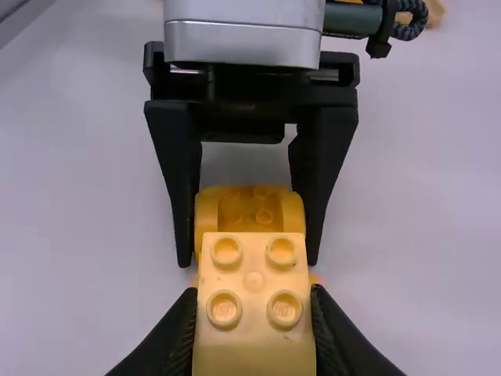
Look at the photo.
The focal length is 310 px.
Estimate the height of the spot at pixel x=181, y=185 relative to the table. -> 4.8 cm.
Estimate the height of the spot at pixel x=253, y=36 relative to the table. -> 11.7 cm.
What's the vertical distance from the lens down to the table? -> 15.8 cm.
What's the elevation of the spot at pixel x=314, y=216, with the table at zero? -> 3.3 cm.
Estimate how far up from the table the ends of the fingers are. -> 6.2 cm.
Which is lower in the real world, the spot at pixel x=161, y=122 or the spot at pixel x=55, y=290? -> The spot at pixel x=55, y=290.
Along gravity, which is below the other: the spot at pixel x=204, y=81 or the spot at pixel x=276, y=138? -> The spot at pixel x=276, y=138.
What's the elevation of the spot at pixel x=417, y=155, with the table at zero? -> 0.0 cm.
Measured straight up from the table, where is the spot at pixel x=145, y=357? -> 9.2 cm.
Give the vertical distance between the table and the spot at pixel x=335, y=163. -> 5.5 cm.
